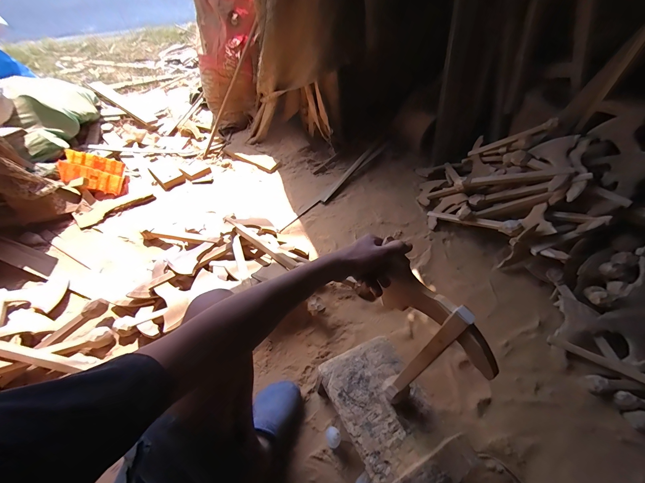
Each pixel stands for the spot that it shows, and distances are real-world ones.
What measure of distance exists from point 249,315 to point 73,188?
46.27 inches

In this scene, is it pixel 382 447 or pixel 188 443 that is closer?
pixel 188 443

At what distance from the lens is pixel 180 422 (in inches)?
16.18

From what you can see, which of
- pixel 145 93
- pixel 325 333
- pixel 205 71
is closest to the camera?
pixel 325 333

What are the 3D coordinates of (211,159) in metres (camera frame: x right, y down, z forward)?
(-0.602, -0.445, 1.502)

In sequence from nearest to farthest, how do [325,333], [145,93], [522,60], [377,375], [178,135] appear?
[377,375]
[325,333]
[522,60]
[178,135]
[145,93]

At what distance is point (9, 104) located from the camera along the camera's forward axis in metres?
1.101

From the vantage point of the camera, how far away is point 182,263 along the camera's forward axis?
3.077ft

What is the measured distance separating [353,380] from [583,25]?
154.3cm

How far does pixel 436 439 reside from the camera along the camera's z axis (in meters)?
0.616

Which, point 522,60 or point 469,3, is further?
point 522,60

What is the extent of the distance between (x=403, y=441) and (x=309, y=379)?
0.303 meters

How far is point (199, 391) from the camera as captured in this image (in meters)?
0.420

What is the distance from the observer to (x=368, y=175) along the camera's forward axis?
1451 millimetres

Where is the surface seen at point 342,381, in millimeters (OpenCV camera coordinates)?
(49, 340, 671)

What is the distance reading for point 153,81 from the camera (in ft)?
6.748

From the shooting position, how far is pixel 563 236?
96.8 centimetres

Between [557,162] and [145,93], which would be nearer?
[557,162]

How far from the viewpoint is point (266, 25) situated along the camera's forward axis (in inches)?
45.44

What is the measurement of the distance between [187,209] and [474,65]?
1476mm

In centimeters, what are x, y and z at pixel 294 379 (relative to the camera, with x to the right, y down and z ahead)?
(-8.3, 40.4, 81.0)

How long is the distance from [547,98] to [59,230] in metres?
2.089

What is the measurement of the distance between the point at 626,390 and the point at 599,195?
1.963 feet
